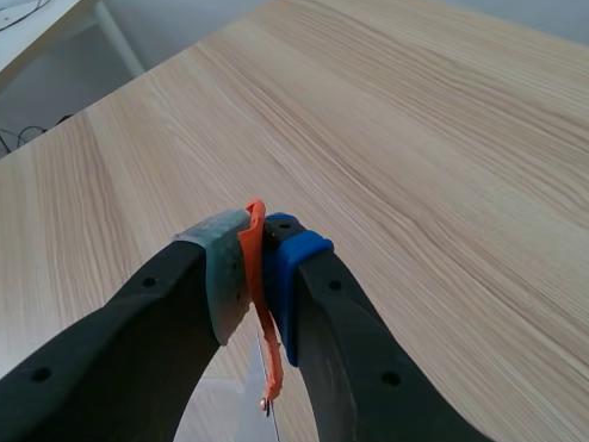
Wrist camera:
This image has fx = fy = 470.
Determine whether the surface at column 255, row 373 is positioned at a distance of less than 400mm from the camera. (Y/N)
Y.
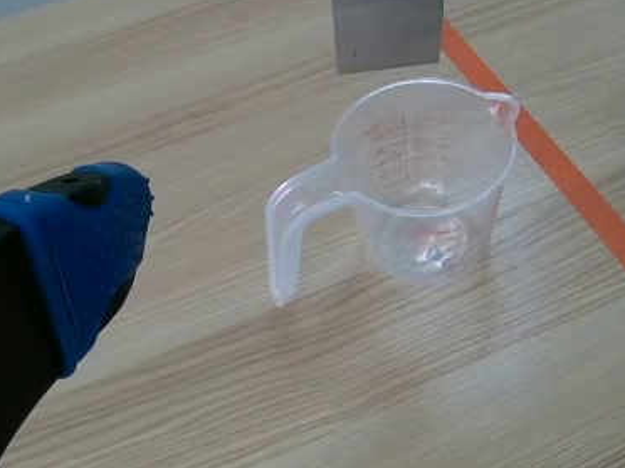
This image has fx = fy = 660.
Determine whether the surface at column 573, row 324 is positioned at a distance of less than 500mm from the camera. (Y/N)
Y.
